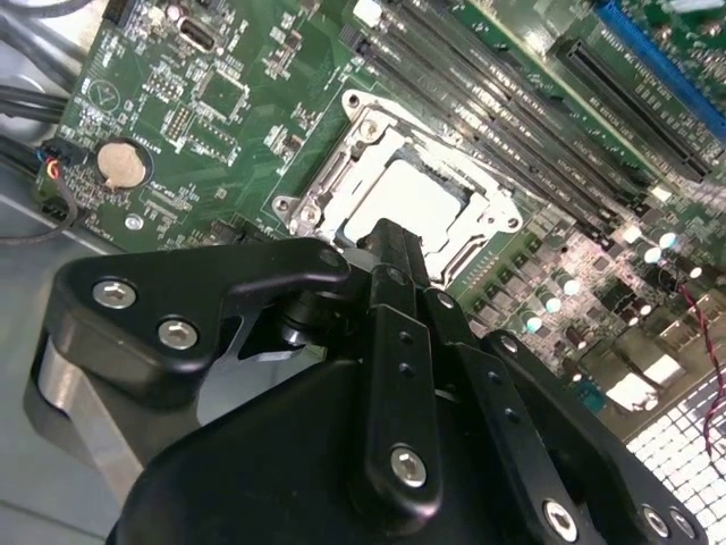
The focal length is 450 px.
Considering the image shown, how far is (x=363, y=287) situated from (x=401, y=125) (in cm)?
10.1

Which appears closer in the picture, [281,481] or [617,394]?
[281,481]

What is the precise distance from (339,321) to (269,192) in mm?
111

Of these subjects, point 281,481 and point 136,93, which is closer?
point 281,481

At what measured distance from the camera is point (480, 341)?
117 millimetres

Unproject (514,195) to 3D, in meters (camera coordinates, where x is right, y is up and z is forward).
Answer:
(0.072, 0.035, 0.211)

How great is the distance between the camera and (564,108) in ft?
0.597

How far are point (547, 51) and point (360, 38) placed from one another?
80 mm

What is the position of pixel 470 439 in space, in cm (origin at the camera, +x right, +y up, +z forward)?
(2.0, -3.1, 8.2)

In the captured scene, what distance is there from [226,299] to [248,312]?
0.034 ft

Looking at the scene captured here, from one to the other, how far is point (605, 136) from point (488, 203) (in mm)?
53

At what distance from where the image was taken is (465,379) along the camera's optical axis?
9.1cm

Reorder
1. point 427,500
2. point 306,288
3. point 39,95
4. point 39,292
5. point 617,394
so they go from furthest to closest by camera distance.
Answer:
point 617,394, point 39,95, point 39,292, point 306,288, point 427,500

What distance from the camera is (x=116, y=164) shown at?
7.58 inches

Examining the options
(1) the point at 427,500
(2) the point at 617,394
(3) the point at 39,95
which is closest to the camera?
(1) the point at 427,500

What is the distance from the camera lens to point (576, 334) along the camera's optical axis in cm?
24.1

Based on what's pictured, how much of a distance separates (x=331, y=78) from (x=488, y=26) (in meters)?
0.065

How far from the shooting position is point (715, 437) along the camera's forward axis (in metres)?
0.201

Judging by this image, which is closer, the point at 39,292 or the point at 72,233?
the point at 39,292

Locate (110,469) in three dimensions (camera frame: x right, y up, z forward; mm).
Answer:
(-37, -29, 66)

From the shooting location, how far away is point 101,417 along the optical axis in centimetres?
6.6

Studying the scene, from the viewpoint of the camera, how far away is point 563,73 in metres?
0.189

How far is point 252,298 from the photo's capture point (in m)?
0.092
